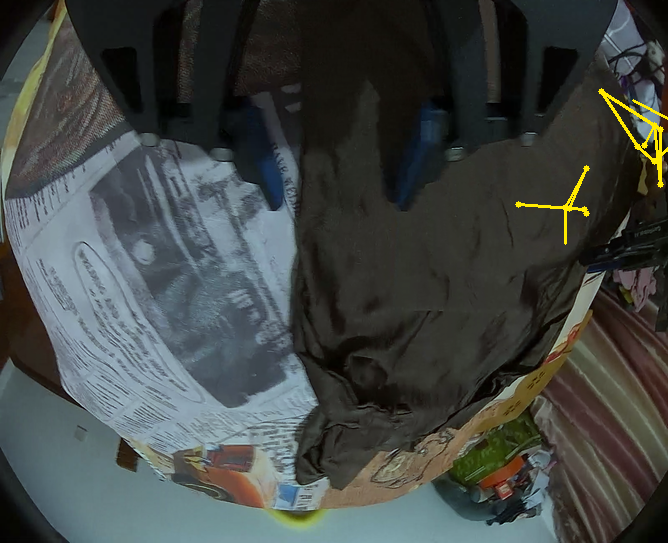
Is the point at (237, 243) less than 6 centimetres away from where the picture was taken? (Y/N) N.
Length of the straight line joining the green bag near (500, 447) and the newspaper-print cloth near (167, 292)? 169.5 centimetres.
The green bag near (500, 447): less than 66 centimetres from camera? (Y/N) N.
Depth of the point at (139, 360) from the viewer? 11.7 centimetres.
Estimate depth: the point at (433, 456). 50.0 centimetres.
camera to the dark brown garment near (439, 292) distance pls 15.0 centimetres.
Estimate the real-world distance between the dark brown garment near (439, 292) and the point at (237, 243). 11.9 centimetres.
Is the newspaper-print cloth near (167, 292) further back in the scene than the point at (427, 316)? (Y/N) N.
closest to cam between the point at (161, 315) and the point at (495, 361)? The point at (161, 315).
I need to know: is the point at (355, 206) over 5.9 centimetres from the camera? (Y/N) Y.
